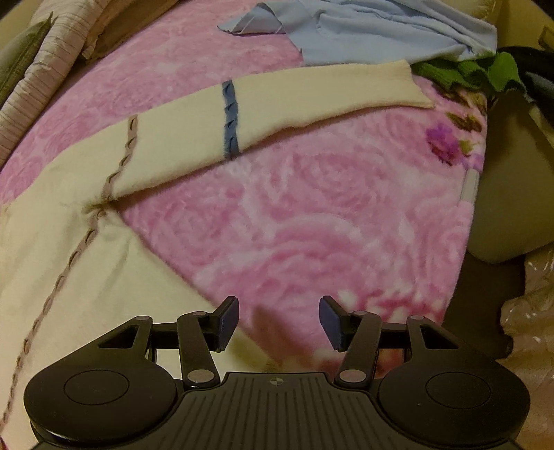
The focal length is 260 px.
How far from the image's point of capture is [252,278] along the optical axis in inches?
7.78

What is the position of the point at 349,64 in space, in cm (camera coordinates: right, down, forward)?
(9.2, -22.8, 27.0)

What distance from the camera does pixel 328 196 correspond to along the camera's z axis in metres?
0.219

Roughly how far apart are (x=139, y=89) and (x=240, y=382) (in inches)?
18.22

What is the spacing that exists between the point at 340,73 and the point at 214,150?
0.613ft

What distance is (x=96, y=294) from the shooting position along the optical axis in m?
0.194

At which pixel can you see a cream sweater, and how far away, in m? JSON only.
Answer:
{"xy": [69, 260], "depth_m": 0.209}

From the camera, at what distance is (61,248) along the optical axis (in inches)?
8.48

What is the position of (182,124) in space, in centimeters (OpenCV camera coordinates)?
(-11.0, -13.3, 26.3)

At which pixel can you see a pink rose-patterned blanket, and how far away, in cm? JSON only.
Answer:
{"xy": [311, 207], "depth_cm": 21.6}

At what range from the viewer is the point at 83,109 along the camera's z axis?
0.347 metres

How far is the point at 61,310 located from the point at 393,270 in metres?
0.319

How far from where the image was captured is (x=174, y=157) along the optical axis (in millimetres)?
242

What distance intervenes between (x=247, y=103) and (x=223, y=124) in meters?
0.041

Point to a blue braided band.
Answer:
(230, 117)

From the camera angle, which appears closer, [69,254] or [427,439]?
[427,439]

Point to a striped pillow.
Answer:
[52, 52]

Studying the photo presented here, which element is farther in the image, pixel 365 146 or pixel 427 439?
pixel 365 146

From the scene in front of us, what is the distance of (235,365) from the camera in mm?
164

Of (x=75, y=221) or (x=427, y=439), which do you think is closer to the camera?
(x=427, y=439)

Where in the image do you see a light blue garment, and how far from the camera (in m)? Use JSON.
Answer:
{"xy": [381, 31], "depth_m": 0.291}

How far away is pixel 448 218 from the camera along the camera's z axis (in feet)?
0.670
